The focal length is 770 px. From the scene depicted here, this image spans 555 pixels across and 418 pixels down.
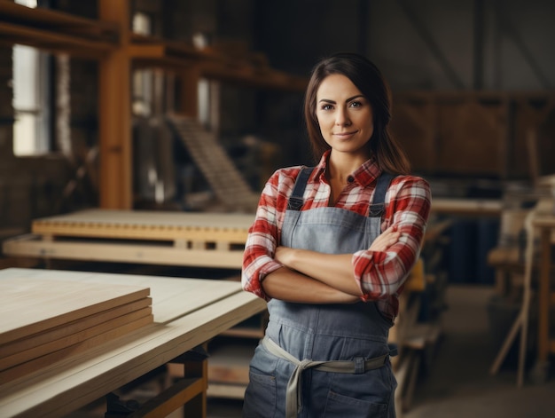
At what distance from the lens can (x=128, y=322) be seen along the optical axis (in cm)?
272

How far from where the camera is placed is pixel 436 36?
17.0m

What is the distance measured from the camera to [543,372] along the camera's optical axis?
22.0ft

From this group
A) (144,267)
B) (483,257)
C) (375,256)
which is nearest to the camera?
(375,256)

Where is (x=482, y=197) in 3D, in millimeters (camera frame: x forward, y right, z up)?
(13570, 3628, 204)

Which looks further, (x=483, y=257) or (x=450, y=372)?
(x=483, y=257)

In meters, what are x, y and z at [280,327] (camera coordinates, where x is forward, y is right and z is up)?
(2.60, 0.01, -0.40)

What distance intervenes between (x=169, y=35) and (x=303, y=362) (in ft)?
37.8

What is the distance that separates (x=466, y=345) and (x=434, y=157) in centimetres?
866

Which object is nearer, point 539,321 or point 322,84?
point 322,84

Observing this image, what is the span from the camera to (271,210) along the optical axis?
8.87 ft

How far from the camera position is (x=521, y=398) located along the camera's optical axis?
631cm

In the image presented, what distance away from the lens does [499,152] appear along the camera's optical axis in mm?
15906

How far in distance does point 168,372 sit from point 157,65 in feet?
15.7

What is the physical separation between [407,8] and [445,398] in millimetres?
12262

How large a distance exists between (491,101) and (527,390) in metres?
10.5

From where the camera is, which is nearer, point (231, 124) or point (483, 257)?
point (483, 257)

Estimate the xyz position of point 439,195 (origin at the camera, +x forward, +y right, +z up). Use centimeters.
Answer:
(1348, 284, 23)

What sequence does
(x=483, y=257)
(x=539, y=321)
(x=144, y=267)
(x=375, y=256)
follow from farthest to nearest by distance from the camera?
(x=483, y=257)
(x=539, y=321)
(x=144, y=267)
(x=375, y=256)

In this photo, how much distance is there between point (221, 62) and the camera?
32.6 ft

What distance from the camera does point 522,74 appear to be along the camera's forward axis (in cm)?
1644

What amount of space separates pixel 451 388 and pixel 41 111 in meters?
6.47

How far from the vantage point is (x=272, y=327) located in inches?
104
